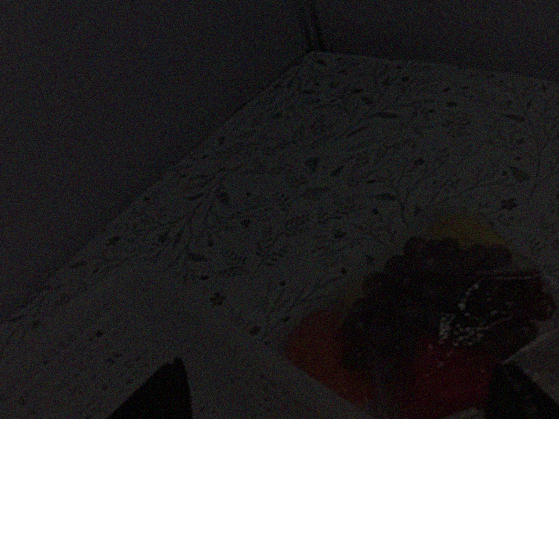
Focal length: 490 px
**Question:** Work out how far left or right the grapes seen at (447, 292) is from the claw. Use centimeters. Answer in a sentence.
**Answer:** Relative to the jaws, the side-to-side position of the grapes seen at (447, 292) is 7.2 cm to the right.

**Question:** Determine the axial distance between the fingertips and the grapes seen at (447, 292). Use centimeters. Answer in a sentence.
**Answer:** In the gripper's forward direction, the gap from the tips to the grapes seen at (447, 292) measures 17.8 cm.

